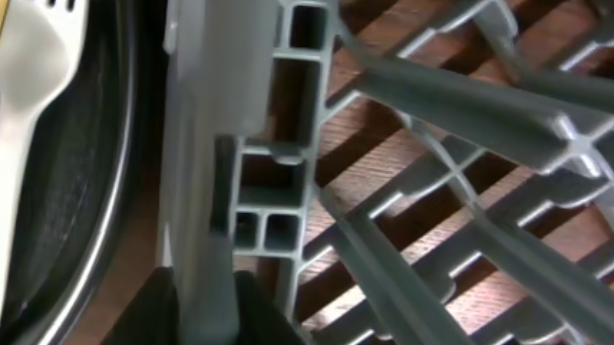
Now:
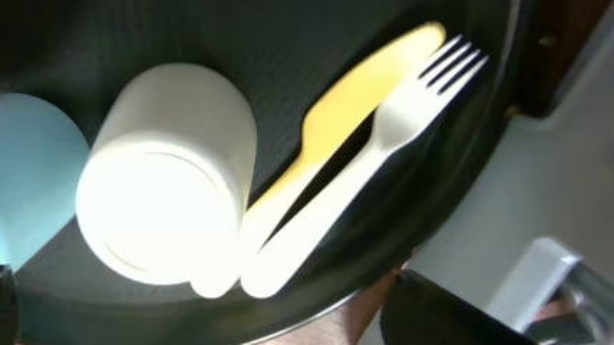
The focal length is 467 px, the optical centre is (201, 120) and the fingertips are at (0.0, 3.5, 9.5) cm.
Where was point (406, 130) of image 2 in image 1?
[44, 76]
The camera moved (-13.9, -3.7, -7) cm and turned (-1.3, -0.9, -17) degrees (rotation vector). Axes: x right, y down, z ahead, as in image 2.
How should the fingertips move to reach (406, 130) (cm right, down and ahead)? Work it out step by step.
Same point in image 1: (44, 76)
Lens distortion: small
Without the rotation = (44, 76) rotated by (1.3, 0.9, 17) degrees = (73, 23)
Disparity in x = 73 - 406 = -333 px
Pixels from centre = 73 - 201 = -128 px
Depth = (focal length * move right - pixels from centre * move ahead) / disparity = (467 * (-13.9) - (-128) * (-7)) / (-333) = (-6491.3 - 896) / (-333) = -7387.3 / (-333) = 22.2 cm
Right of the camera = (x - centre x) * depth / focal length = (406 - 201) * 22.2 / 467 = 9.7 cm
Down from the camera = (y - centre y) * depth / focal length = (130 - 120) * 22.2 / 467 = 0.5 cm
From the fingertips = (right, down, depth) - fingertips = (9.7, 0.5, 22.2) - (0.0, 3.5, 9.5) = (9.7, -3.0, 12.7) cm
Between the fingers? no
